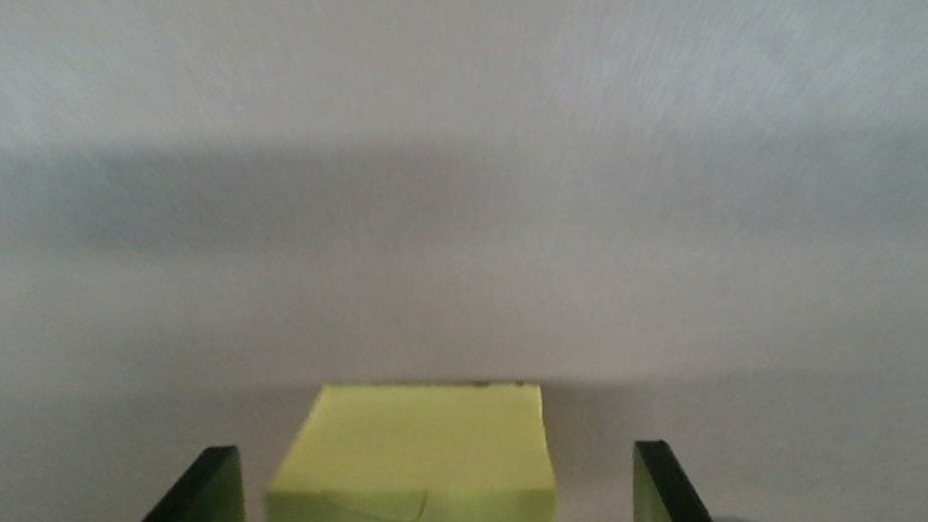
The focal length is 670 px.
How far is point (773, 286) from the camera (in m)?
0.19
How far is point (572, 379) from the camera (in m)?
0.20
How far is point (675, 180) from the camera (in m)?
0.19
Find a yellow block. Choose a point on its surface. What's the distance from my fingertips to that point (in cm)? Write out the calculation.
Where the fingertips would meet: at (440, 452), depth: about 16.4 cm
Yellow block: at (408, 500), depth: about 13.6 cm
Forward = object depth - fingertip depth = 13.6 - 16.4 = -2.8 cm
Right of the fingertips: about -0.5 cm
Down from the fingertips: about 0.0 cm
Straight-line distance = sqrt(forward^2 + right^2 + down^2) = sqrt((-2.8)^2 + (-0.5)^2 + 0.0^2) = 2.8 cm
